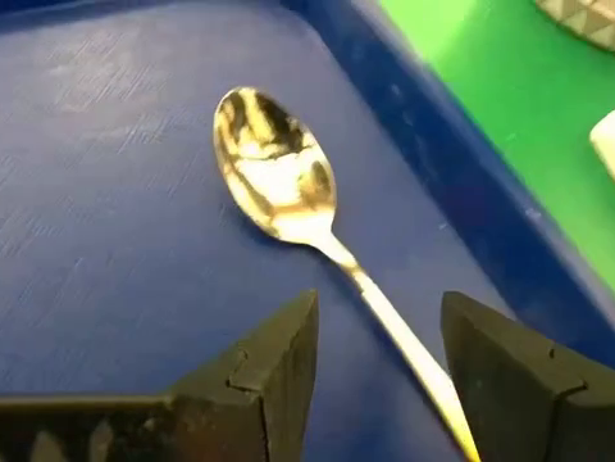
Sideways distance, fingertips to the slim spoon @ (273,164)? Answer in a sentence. The lateral move that lines the hand up with the slim spoon @ (273,164) is 36 millimetres to the left.
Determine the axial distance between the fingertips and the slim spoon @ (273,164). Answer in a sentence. Ignoring sideways offset, the slim spoon @ (273,164) is ahead of the fingertips along the tool axis by 54 millimetres.
